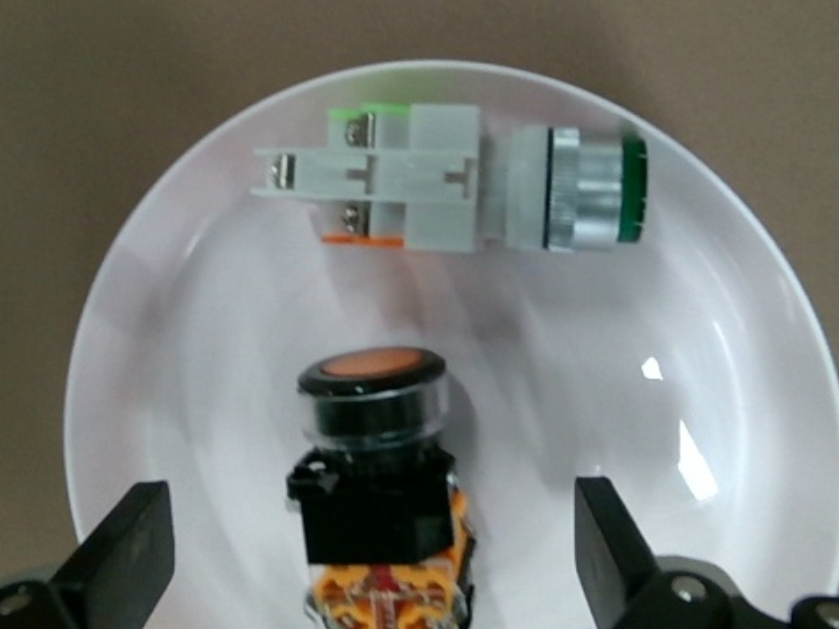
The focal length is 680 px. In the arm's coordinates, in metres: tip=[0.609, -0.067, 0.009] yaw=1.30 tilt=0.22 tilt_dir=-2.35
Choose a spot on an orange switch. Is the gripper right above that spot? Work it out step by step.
Orange switch: at (374, 487)
Spot straight below the gripper: (373, 490)
Offset right in the image ≈ 0.004 m
Offset up in the image ≈ 0.006 m
Image right, in the arm's axes = (cos(yaw), sin(yaw)) = (cos(1.30), sin(1.30)) = (0.267, 0.964)
Image up, in the arm's axes = (-sin(yaw), cos(yaw)) = (-0.964, 0.267)
Move = offset right × image right + offset up × image up = 0.004 × (0.267, 0.964) + 0.006 × (-0.964, 0.267) = (-0.005, 0.005) m
Goal = tip + move = (0.609, -0.067) + (-0.005, 0.005) = (0.604, -0.062) m
Distance to move = √((-0.005)² + 0.005²) = 0.007 m
Lined up (within 0.02 m)? 0.007 < 0.02, so yes
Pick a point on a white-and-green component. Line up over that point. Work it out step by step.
White-and-green component: at (450, 178)
Spot straight below the gripper: (373, 490)
Offset right in the image ≈ 0.022 m
Offset up in the image ≈ 0.073 m
Image right, in the arm's axes = (cos(yaw), sin(yaw)) = (cos(1.30), sin(1.30)) = (0.267, 0.964)
Image up, in the arm's axes = (-sin(yaw), cos(yaw)) = (-0.964, 0.267)
Move = offset right × image right + offset up × image up = 0.022 × (0.267, 0.964) + 0.073 × (-0.964, 0.267) = (-0.064, 0.041) m
Goal = tip + move = (0.609, -0.067) + (-0.064, 0.041) = (0.545, -0.026) m
Distance to move = √((-0.064)² + 0.041²) = 0.076 m
Lined up to begin with (within 0.02 m)? 0.076 ≥ 0.02, so no
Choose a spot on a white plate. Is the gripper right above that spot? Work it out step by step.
White plate: at (697, 399)
Spot straight below the gripper: (373, 490)
Offset right in the image ≈ 0.076 m
Offset up in the image ≈ 0.022 m
Image right, in the arm's axes = (cos(yaw), sin(yaw)) = (cos(1.30), sin(1.30)) = (0.267, 0.964)
Image up, in the arm's axes = (-sin(yaw), cos(yaw)) = (-0.964, 0.267)
Move = offset right × image right + offset up × image up = 0.076 × (0.267, 0.964) + 0.022 × (-0.964, 0.267) = (-0.001, 0.079) m
Goal = tip + move = (0.609, -0.067) + (-0.001, 0.079) = (0.608, 0.012) m
Distance to move = √((-0.001)² + 0.079²) = 0.079 m
Lined up (within 0.02 m)? 0.079 ≥ 0.02, so no
